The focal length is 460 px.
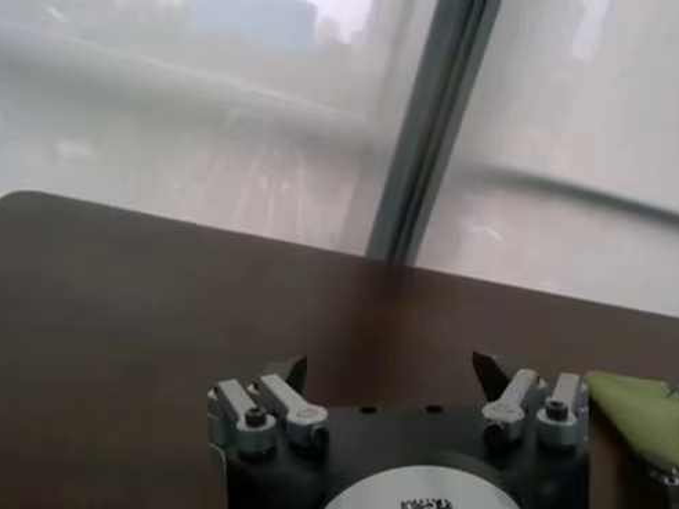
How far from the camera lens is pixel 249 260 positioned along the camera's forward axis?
575 mm

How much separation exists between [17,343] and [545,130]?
0.81 meters

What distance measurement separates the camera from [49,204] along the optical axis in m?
0.59

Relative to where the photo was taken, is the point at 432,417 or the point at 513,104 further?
the point at 513,104

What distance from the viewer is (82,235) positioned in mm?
539

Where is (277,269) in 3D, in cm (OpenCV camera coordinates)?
(-7.6, 1.8, 57.2)

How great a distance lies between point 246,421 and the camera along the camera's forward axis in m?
0.16

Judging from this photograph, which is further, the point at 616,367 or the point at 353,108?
the point at 353,108

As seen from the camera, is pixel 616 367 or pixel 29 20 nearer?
pixel 616 367

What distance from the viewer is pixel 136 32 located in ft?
2.24

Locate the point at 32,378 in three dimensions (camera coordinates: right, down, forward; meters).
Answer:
(-0.225, 0.091, 0.350)

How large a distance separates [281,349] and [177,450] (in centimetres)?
13.8

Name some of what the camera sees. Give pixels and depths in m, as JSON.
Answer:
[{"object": "shirt", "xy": [664, 414], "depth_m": 0.453}]

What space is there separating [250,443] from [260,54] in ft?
2.21

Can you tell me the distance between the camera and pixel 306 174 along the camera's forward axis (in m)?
0.80

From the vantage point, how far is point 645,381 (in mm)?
516

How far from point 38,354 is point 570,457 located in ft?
1.26

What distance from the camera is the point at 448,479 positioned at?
0.13 meters
